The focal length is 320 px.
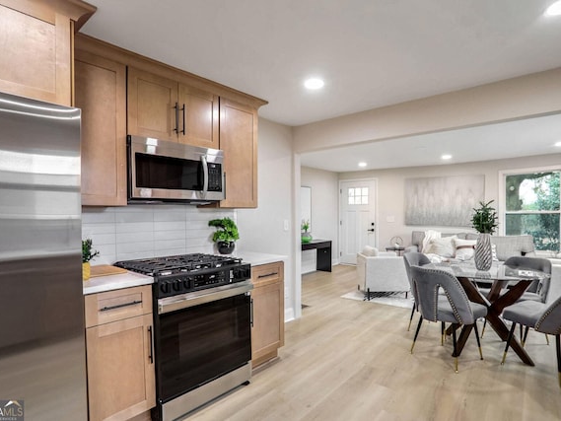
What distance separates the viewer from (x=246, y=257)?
292 cm

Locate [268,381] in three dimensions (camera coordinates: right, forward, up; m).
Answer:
(-0.10, 2.55, -1.35)

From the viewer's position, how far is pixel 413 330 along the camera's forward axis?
3.62 metres

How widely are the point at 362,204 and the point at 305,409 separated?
21.1ft

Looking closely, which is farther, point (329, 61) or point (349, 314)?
point (349, 314)

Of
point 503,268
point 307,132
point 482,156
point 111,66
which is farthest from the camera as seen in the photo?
point 482,156

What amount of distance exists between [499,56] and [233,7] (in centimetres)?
186

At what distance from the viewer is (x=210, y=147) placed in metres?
2.69

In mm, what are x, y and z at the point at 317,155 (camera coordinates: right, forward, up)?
(674, 5817, 996)

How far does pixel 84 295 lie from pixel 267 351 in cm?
162

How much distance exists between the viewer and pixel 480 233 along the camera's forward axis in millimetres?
3411

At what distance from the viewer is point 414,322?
3.88 metres

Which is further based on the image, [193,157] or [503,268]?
[503,268]

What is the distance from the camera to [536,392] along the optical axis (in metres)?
2.37

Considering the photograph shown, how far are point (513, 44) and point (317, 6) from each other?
54.0 inches

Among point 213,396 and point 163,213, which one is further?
point 163,213

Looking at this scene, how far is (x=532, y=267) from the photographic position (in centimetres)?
333

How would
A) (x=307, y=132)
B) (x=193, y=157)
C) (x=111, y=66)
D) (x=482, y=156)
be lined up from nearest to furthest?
(x=111, y=66)
(x=193, y=157)
(x=307, y=132)
(x=482, y=156)

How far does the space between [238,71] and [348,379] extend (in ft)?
8.50

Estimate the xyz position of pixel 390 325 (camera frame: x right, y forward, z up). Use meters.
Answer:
(1.29, 3.78, -1.35)

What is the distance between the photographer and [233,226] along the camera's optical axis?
3114mm

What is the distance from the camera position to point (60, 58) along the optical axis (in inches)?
64.1

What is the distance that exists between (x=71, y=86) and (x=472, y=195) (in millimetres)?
7121
